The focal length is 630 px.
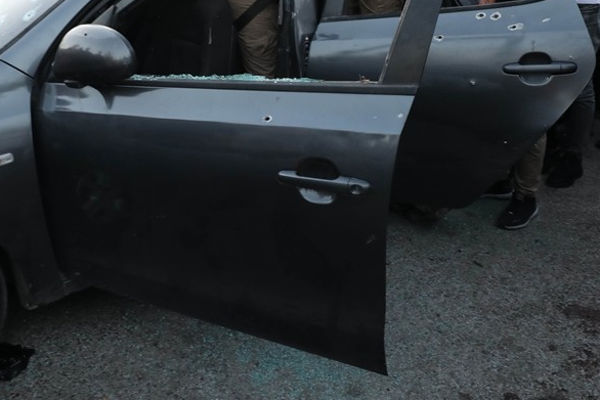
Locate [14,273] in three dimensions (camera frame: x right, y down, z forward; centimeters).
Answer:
(-93, 24, 205)

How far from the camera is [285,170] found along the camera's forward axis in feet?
6.01

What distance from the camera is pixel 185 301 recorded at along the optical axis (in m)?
2.09

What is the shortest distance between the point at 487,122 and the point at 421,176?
0.34 m

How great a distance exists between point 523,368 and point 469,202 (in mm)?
670

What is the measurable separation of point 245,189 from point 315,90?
0.36m

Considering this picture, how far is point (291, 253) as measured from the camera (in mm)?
1918

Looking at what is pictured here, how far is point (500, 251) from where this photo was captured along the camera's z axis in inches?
126

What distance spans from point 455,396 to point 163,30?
1.76 metres

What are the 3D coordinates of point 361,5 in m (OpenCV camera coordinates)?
(0.28, -0.87, 2.78)

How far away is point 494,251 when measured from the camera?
321cm

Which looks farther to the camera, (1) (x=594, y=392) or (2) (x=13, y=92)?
(1) (x=594, y=392)

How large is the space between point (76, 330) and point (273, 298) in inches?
35.8

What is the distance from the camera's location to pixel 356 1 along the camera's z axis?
2751 mm

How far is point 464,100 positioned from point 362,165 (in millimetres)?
981

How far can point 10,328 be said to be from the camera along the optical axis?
2.43m

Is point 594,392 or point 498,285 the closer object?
point 594,392

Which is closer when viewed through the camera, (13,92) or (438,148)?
(13,92)

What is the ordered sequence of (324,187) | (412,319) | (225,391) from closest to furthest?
(324,187)
(225,391)
(412,319)

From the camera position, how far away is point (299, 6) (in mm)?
2515

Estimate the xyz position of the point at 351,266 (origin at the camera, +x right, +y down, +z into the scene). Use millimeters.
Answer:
(144, 183, 1874)

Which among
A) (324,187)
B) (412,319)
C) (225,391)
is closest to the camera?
(324,187)

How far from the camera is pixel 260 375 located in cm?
229
